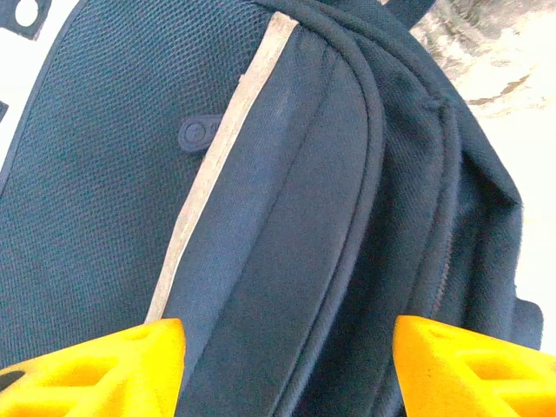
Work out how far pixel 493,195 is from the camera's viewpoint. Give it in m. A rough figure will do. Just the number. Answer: 0.12
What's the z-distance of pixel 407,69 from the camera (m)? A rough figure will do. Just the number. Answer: 0.12
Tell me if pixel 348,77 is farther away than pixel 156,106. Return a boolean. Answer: False
